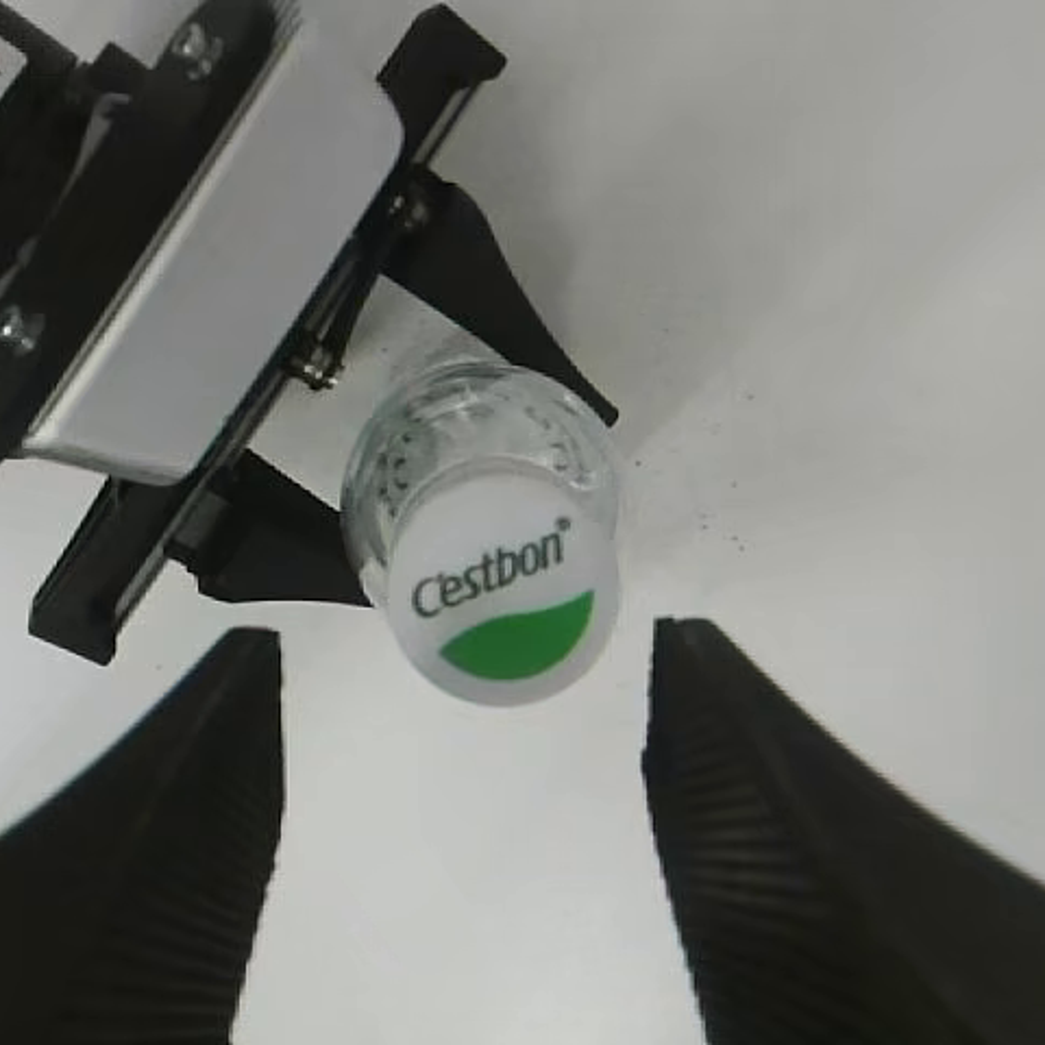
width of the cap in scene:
30 millimetres
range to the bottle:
136 millimetres
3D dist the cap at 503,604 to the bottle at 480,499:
14 millimetres
